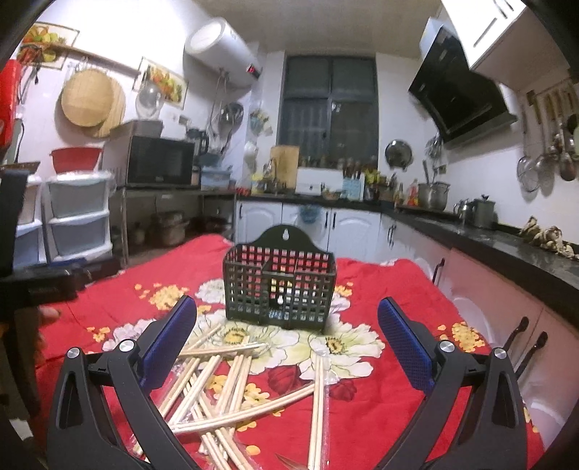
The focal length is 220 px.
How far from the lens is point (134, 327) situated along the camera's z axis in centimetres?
27.5

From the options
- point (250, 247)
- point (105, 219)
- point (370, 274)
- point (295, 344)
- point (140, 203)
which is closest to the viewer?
point (295, 344)

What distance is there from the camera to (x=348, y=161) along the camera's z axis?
223.3 cm

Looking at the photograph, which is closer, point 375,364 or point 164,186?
point 375,364

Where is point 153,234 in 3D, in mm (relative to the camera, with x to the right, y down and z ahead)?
(-855, -16, 1233)

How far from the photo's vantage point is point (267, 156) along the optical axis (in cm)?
238.1

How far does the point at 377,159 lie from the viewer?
2145 millimetres

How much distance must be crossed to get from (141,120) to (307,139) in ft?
6.30

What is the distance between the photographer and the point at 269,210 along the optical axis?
6.227ft

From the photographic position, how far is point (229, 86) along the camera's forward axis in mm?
1931

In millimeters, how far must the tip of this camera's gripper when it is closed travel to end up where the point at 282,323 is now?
247

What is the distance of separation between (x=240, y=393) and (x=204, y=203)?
2.02m

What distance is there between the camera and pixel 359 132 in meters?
2.20

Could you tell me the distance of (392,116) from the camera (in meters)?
1.96

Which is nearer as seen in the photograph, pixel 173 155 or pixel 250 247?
pixel 250 247

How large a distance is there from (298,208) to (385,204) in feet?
2.65

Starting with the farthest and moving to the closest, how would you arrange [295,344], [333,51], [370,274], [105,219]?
1. [333,51]
2. [105,219]
3. [370,274]
4. [295,344]

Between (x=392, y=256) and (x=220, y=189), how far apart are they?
1.35 m

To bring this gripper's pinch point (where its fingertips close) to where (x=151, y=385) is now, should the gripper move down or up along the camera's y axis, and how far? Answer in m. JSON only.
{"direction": "down", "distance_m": 0.017}

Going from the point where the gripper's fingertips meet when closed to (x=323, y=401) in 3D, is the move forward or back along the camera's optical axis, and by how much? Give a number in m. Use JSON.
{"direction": "forward", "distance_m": 0.067}

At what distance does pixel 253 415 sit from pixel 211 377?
7.7cm

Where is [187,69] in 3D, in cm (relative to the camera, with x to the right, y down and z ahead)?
(-86.8, -144.9, 136.8)

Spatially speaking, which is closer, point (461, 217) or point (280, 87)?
point (461, 217)

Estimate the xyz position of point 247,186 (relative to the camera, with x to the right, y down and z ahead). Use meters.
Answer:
(-0.437, -0.553, 2.350)

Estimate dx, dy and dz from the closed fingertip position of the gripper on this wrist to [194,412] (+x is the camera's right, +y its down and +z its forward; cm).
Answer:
(-9.8, 14.5, 3.1)

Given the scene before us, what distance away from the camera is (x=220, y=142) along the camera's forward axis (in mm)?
2089

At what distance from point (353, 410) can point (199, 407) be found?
0.544ft
